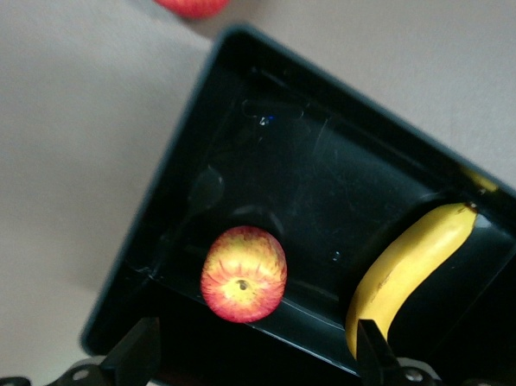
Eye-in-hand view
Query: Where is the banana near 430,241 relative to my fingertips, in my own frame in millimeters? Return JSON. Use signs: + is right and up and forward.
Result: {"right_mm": 137, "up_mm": 26, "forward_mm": 118}
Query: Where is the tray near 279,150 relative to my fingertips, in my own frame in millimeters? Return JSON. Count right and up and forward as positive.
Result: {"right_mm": 10, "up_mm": 103, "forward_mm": 139}
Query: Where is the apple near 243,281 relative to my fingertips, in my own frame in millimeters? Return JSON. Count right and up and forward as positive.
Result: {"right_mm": -17, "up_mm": 1, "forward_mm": 92}
